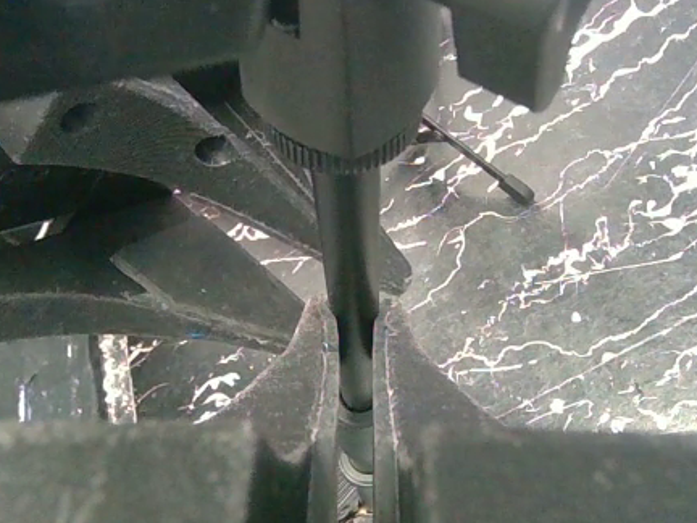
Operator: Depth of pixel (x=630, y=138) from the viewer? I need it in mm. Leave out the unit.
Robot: 372
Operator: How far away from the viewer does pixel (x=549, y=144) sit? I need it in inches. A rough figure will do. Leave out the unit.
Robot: 16
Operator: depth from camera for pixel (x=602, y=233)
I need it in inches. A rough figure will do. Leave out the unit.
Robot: 14
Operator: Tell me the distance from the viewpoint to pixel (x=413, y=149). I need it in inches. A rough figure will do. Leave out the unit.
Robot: 17
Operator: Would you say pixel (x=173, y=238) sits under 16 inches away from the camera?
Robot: Yes
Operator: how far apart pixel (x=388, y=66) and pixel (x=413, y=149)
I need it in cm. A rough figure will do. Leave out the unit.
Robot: 37
